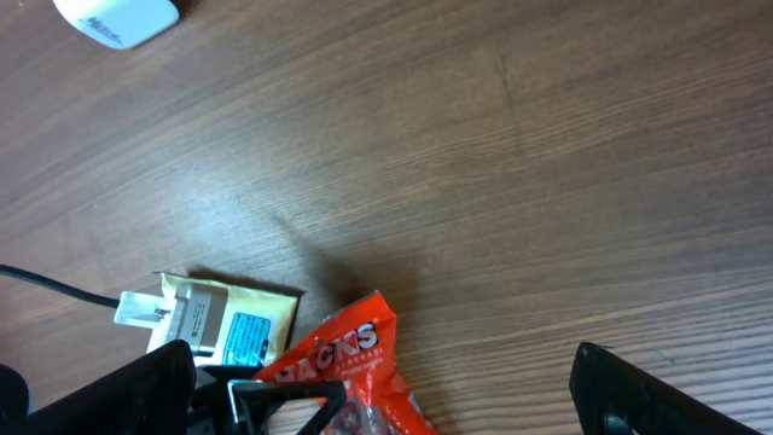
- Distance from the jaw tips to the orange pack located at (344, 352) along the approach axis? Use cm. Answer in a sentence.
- In the pointing direction, the distance still to close between the jaws and the orange pack located at (344, 352) is 15.2 centimetres.
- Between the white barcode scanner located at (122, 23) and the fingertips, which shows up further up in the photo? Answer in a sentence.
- The white barcode scanner located at (122, 23) is further up in the photo.
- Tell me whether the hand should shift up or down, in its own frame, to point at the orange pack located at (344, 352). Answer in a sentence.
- For pointing at the orange pack located at (344, 352), the required vertical shift in gripper coordinates is down.
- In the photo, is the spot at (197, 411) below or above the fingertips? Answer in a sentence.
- The spot at (197, 411) appears below the fingertips in the photo.
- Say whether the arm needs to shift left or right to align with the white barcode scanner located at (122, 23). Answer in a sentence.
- With the gripper as reference, the white barcode scanner located at (122, 23) sits to the left.
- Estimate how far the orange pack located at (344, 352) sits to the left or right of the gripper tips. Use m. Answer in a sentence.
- The lateral offset of the orange pack located at (344, 352) from the gripper fingertips is 0.029 metres to the left.
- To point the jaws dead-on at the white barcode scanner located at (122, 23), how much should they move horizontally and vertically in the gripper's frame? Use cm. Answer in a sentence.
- The sideways and vertical offset from the gripper's axis to the white barcode scanner located at (122, 23) is 24.5 centimetres to the left and 8.5 centimetres up.
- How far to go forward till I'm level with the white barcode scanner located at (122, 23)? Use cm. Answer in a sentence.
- Measured along the approach axis, the fingertips are short of the white barcode scanner located at (122, 23) by 33.0 centimetres.
